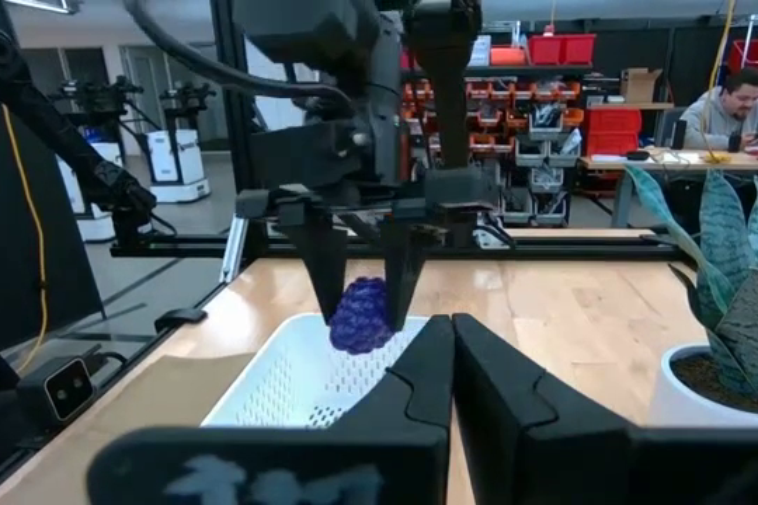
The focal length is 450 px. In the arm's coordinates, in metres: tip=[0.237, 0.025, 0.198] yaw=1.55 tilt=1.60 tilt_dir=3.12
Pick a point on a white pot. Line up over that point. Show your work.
White pot: pixel (678, 407)
Where the gripper would land: below the picture
Gap right in the picture: about 0.178 m
Gap up in the picture: about 0.169 m
Picture right, in the arm's axes = (cos(yaw), sin(yaw)) = (cos(1.55), sin(1.55)) = (0.021, 1.000)
Picture up, in the arm's axes = (-sin(yaw), cos(yaw)) = (-1.000, 0.021)
Move = gap right * picture right + gap up * picture up = 0.178 * (0.021, 1.000) + 0.169 * (-1.000, 0.021) = (-0.165, 0.182) m
Target = tip + move = (0.237, 0.025) + (-0.165, 0.182) = (0.072, 0.207) m
Distance to move = sqrt((-0.165)^2 + 0.182^2) = 0.246 m
Already lined up (within 0.02 m)? 0.246 >= 0.02, so no
